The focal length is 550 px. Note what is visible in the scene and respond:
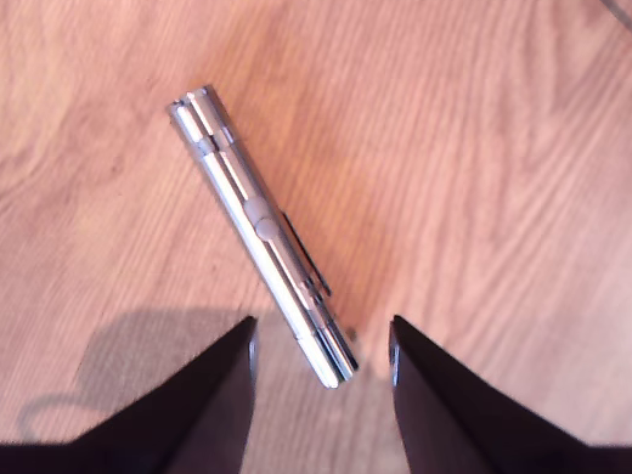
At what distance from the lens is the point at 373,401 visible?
21.6 cm

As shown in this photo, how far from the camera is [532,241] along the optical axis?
22.1 centimetres

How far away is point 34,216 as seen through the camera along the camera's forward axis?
0.174 m

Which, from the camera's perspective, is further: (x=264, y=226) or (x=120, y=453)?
(x=264, y=226)

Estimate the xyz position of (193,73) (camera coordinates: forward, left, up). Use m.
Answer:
(0.178, 0.040, 0.053)

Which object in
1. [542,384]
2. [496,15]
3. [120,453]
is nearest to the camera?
[120,453]

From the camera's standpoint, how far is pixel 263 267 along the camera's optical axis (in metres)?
0.181

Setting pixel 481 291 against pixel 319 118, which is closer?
pixel 319 118

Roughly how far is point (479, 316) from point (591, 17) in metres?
0.123

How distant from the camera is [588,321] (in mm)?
234

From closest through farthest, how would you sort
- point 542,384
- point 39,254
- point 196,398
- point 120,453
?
point 120,453 → point 196,398 → point 39,254 → point 542,384

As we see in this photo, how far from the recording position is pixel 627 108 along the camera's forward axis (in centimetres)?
22.1

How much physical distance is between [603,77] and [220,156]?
6.06 inches

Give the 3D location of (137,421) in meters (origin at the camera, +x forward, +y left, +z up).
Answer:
(0.085, 0.027, -0.028)

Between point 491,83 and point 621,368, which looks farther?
point 621,368

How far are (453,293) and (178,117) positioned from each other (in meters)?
0.122

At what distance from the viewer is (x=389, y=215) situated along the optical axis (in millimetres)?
204

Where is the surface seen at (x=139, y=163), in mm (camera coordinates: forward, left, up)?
(179, 58, 24)

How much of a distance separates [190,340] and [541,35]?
0.560 ft

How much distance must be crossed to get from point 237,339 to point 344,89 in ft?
0.354

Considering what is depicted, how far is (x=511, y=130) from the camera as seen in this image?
0.210m

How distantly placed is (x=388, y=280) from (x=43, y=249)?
0.119m

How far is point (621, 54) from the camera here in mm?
216
